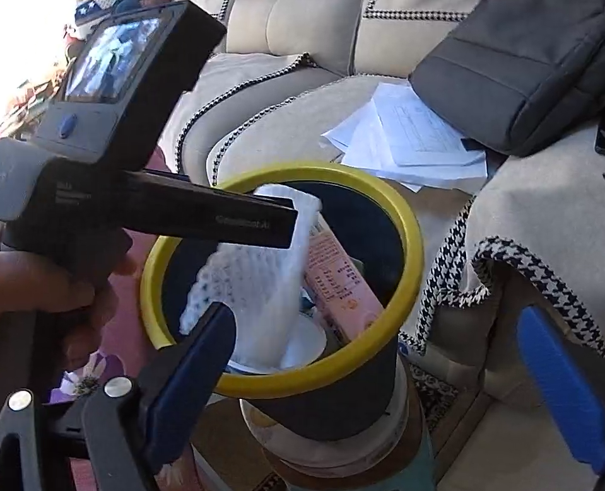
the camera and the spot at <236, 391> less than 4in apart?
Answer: Nope.
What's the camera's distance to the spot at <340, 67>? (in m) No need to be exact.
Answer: 1.16m.
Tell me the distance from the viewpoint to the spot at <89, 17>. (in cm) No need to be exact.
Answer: 177cm.
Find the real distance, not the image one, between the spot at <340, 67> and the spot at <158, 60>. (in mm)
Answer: 1155mm.
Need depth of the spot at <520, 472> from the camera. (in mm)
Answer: 628mm.
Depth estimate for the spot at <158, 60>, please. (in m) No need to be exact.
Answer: 0.13m.
